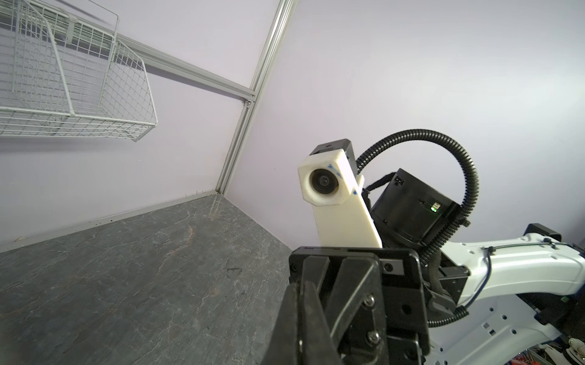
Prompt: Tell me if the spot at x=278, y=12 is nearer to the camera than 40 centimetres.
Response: no

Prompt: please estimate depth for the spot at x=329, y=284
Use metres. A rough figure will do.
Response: ~0.14 metres

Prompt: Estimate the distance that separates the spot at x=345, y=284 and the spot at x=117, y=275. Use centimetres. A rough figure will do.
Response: ~50 centimetres

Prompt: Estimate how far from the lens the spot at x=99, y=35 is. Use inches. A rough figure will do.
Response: ~13 inches

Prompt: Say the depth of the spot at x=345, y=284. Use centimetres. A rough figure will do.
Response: ~12 centimetres

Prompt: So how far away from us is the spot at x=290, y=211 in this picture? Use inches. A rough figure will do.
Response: ~30 inches

